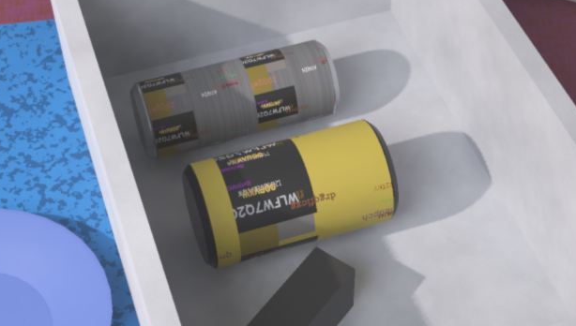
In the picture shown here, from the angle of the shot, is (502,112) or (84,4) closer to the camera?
(502,112)

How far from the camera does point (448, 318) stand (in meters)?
0.693

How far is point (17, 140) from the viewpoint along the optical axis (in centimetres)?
79.6

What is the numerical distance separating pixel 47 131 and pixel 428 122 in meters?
0.265

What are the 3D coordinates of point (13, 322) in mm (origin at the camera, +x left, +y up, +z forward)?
(165, -96, 695)

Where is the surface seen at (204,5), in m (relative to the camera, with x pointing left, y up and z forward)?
(0.059, 0.111, 0.809)

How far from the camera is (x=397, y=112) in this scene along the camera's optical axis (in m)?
0.803

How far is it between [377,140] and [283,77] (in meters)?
0.093

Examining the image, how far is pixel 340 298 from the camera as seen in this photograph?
2.205ft

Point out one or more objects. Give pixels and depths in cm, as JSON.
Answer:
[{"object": "block", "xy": [301, 311], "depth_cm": 65.2}, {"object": "can", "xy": [290, 192], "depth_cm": 68.2}]

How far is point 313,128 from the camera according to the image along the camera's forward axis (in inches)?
31.29

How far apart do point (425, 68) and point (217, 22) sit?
15.4 centimetres

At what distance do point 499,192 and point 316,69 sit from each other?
145mm

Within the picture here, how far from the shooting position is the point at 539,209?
2.286 feet

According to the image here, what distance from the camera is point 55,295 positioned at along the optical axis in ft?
2.307

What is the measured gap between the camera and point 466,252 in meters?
0.725
